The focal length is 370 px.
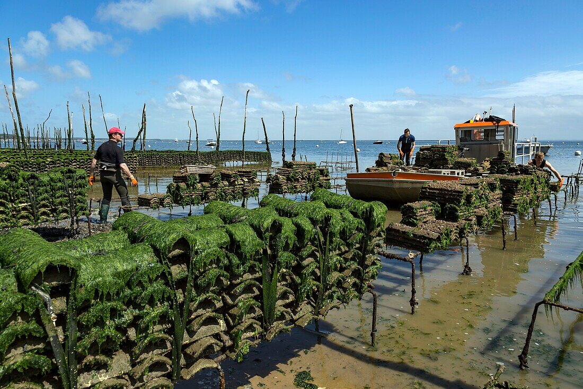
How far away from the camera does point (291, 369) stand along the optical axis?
598cm

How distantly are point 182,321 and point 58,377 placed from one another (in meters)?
1.28

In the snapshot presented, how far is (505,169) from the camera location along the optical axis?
19.1 metres

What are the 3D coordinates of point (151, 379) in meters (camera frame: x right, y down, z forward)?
(-1.53, 2.02, 4.06)

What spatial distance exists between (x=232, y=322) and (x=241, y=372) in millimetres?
1452

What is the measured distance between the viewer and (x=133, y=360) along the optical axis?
12.9ft

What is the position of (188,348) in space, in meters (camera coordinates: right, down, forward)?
(-1.24, 1.86, 4.47)

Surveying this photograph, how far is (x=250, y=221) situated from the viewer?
17.5 ft

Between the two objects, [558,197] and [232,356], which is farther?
[558,197]

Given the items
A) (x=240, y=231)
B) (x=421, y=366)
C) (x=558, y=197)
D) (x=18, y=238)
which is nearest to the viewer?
(x=18, y=238)

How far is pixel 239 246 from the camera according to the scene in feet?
16.0

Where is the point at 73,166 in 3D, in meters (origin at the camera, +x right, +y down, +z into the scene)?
(-19.13, -2.46, 32.44)

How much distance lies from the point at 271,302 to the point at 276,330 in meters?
0.45

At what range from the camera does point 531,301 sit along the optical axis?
28.4 ft

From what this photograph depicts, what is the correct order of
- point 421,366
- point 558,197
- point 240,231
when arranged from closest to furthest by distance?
point 240,231 → point 421,366 → point 558,197

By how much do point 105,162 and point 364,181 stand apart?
13636 mm

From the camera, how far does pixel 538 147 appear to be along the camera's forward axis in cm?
3434

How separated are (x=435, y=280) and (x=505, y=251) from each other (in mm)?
4293

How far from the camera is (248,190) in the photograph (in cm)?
1941

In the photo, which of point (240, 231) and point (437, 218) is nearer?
point (240, 231)

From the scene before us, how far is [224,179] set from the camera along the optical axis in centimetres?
1912

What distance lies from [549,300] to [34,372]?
6330mm

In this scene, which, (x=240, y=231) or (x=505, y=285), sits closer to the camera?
(x=240, y=231)
